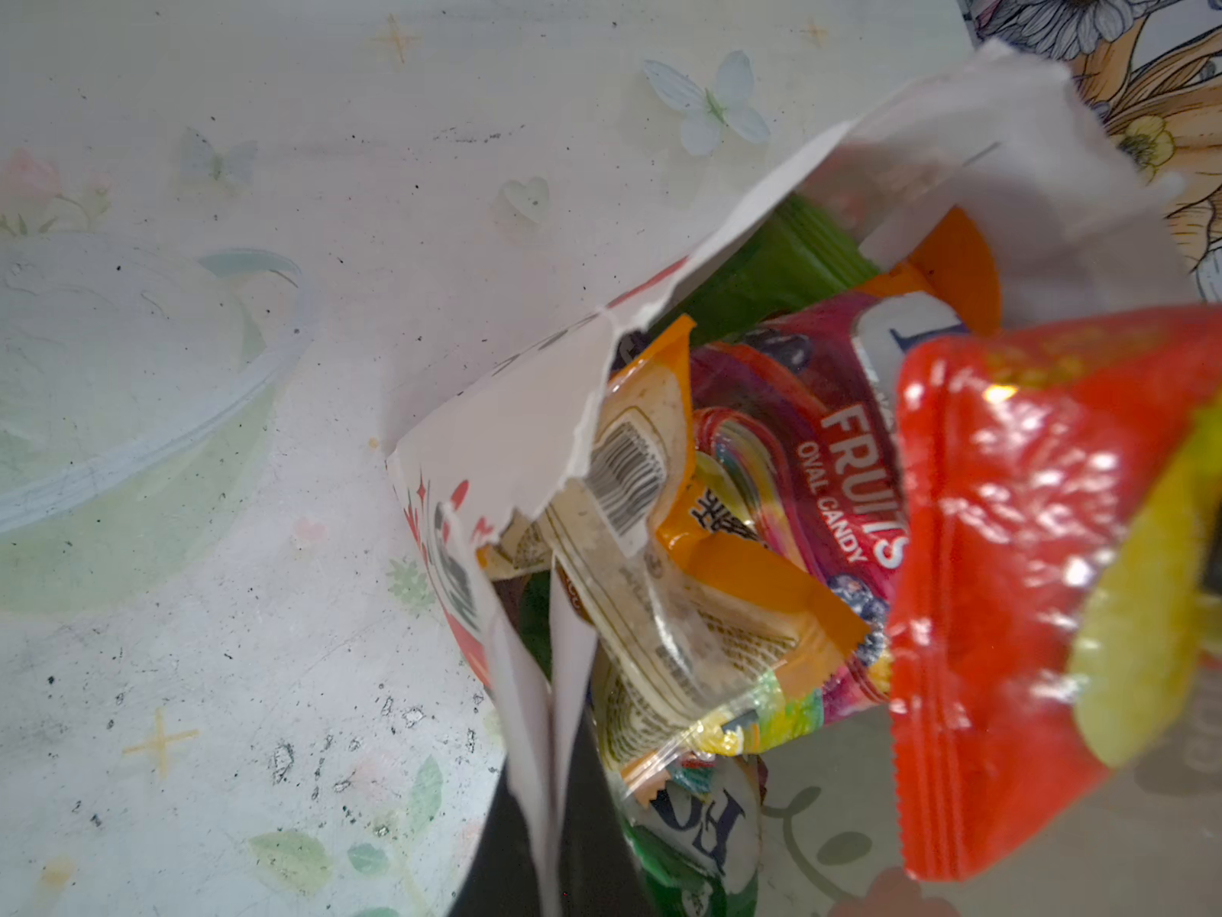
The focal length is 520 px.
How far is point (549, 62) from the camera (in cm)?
39.1
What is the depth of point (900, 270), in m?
0.151
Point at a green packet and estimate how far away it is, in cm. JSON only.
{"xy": [797, 262], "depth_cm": 16.7}
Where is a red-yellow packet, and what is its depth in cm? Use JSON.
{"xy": [1052, 434], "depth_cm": 6.4}
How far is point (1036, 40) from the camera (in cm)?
55.0
